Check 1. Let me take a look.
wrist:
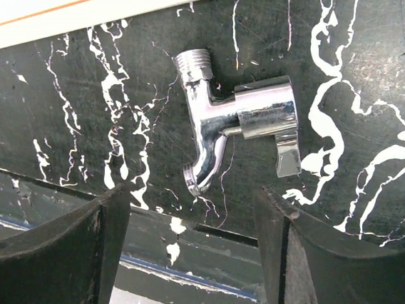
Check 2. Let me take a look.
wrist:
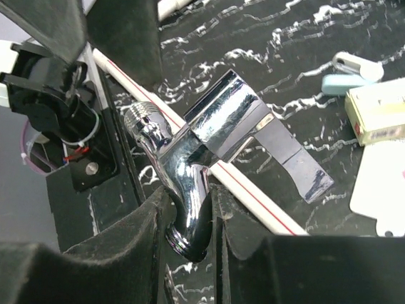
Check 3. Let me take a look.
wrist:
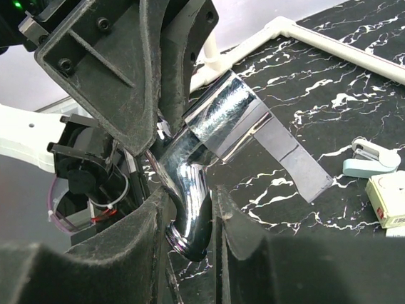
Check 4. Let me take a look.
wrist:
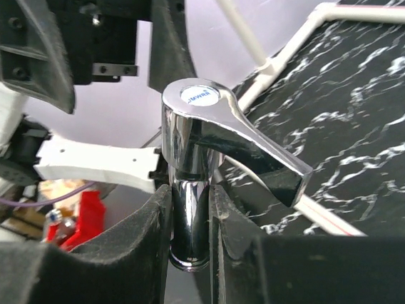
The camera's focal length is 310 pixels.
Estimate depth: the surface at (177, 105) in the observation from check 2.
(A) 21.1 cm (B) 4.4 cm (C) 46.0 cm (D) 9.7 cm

(C) 46.0 cm

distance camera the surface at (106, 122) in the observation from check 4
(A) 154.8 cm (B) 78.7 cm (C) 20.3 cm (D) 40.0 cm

(B) 78.7 cm

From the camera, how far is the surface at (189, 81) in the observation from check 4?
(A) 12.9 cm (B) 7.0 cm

(A) 12.9 cm

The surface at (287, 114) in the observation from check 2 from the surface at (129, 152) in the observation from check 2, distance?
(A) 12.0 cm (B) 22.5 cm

(B) 22.5 cm

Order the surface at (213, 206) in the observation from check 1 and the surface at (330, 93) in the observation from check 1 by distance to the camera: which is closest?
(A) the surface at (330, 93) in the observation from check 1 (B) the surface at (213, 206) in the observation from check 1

(A) the surface at (330, 93) in the observation from check 1

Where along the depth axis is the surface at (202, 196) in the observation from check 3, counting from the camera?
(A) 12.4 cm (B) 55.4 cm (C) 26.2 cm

(A) 12.4 cm

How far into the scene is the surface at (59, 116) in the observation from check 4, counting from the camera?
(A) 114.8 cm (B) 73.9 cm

(B) 73.9 cm

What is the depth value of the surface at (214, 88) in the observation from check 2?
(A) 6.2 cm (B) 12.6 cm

(B) 12.6 cm

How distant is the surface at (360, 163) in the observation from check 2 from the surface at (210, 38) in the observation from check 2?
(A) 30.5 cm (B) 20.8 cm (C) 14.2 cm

(A) 30.5 cm

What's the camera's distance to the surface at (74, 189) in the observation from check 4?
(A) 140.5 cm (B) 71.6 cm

(B) 71.6 cm

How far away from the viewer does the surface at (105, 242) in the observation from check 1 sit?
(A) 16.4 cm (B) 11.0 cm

(B) 11.0 cm

